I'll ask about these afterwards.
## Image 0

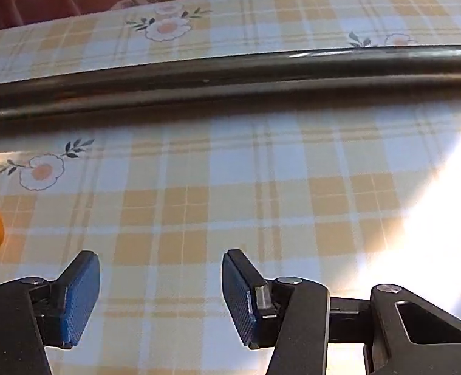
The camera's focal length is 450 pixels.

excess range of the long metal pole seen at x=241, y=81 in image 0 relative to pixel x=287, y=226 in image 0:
4.2 cm
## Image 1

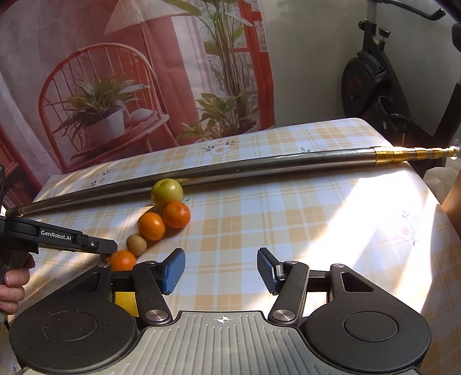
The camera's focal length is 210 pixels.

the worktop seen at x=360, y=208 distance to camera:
23.6 cm
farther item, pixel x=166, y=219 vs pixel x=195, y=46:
Pixel x=195, y=46
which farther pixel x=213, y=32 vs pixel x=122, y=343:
Pixel x=213, y=32
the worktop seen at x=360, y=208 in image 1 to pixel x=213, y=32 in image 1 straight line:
74.2 cm
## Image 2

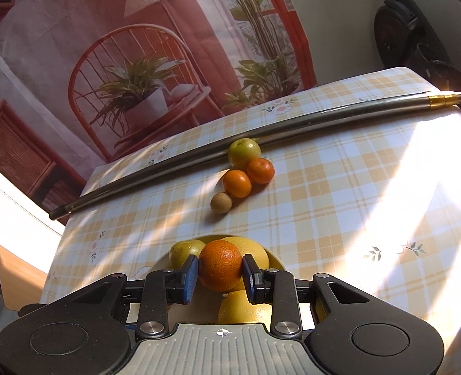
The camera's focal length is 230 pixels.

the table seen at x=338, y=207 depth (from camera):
23.8 cm
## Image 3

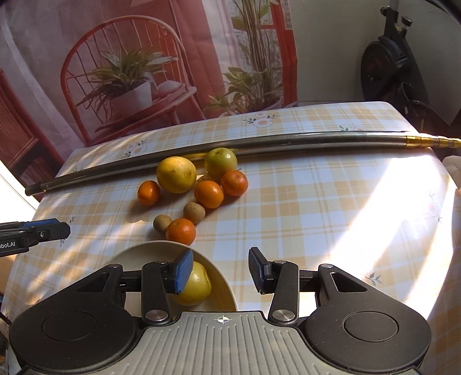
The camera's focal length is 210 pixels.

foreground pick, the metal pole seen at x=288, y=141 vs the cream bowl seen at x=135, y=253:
The cream bowl
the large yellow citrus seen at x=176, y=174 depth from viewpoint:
28.6 cm
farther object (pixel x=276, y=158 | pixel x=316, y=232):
Pixel x=276, y=158
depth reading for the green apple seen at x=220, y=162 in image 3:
29.2 cm
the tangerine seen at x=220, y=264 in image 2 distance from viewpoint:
12.8 cm
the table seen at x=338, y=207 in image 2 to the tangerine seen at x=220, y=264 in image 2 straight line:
17.0 cm
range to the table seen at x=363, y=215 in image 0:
23.6 cm
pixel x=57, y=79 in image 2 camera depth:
47.0 cm
